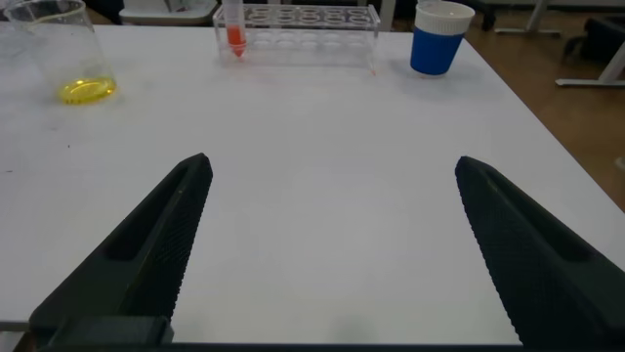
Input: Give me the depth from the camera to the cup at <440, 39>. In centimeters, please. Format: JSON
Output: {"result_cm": 43.3}
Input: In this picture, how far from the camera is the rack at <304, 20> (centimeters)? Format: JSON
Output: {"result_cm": 47.6}
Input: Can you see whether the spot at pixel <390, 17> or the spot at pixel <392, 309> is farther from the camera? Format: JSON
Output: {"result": "spot at pixel <390, 17>"}
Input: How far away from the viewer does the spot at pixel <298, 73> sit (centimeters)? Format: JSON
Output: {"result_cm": 48.7}
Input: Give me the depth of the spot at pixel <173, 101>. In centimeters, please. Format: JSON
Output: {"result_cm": 42.4}
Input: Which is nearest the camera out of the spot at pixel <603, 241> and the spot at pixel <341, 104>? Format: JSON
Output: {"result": "spot at pixel <603, 241>"}
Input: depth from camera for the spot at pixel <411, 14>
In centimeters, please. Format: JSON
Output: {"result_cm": 290.8}
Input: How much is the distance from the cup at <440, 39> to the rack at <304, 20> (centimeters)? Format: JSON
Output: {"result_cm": 19.9}
